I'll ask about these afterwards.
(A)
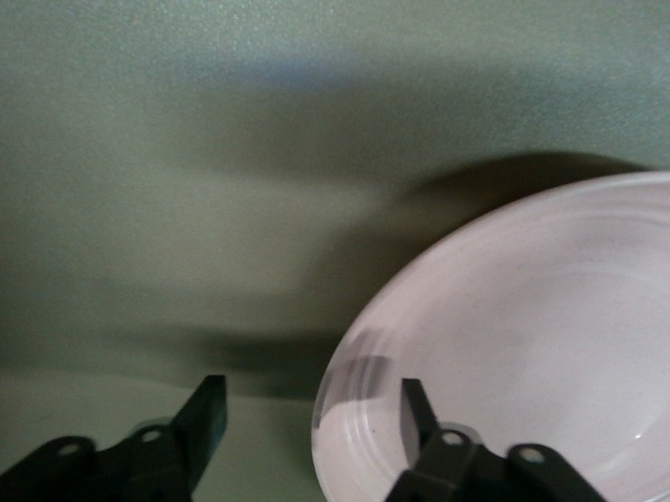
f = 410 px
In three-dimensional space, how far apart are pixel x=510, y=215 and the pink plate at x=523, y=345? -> Between pixel x=510, y=215 and the pink plate at x=523, y=345, the distance is 6 centimeters.
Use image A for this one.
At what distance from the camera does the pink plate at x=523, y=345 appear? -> The pink plate at x=523, y=345 has a depth from the camera of 15 centimeters.
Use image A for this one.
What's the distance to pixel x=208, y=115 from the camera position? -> In camera coordinates, pixel x=208, y=115 has a depth of 12 centimeters.
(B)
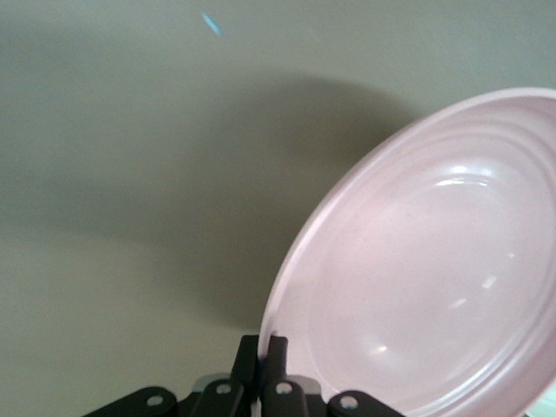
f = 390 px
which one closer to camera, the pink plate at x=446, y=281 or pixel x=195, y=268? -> Comparing the pink plate at x=446, y=281 and pixel x=195, y=268, the smaller distance from the camera belongs to the pink plate at x=446, y=281.
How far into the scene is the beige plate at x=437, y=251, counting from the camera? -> The image puts the beige plate at x=437, y=251 at a depth of 19 centimeters.
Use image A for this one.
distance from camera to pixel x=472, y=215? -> Looking through the camera, pixel x=472, y=215 is about 14 centimeters away.
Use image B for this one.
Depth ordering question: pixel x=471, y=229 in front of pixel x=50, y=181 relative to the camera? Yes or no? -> Yes
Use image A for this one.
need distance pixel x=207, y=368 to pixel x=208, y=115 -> Pixel x=207, y=368 and pixel x=208, y=115 are 10 centimeters apart.
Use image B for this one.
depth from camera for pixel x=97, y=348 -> Relative to the camera, pixel x=97, y=348 sits at a depth of 33 centimeters.
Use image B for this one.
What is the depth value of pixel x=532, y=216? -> Pixel x=532, y=216 lies at roughly 19 centimeters from the camera.
